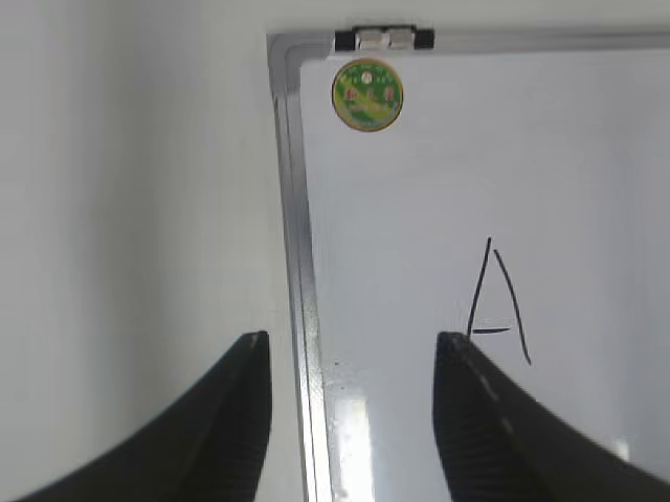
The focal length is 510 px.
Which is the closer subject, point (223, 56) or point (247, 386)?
point (247, 386)

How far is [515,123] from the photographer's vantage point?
0.394m

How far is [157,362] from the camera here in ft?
1.168

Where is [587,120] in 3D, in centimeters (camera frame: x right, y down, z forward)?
(19.6, -8.8, 40.2)

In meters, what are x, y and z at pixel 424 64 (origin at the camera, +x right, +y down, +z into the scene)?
(0.067, -0.127, 0.387)

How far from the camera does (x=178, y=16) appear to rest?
0.369 m

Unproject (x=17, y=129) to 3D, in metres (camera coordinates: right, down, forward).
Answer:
(-0.215, -0.071, 0.351)

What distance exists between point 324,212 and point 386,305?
0.269 ft

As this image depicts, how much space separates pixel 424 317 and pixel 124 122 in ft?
0.835

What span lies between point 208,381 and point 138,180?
29.7 cm

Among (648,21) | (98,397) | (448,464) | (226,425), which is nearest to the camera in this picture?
(226,425)

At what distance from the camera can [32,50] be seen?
0.355 m

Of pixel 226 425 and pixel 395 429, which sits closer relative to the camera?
pixel 226 425

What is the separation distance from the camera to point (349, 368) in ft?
1.212

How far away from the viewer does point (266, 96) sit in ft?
1.230

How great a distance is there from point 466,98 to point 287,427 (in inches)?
10.80

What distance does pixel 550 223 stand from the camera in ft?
1.293

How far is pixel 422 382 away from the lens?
376 millimetres

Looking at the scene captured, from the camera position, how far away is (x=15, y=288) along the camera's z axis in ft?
1.137

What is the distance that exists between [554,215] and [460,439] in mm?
333

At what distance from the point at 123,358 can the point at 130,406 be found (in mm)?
33

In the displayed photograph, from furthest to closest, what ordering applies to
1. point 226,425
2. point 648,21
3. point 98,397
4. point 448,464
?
point 648,21, point 98,397, point 448,464, point 226,425
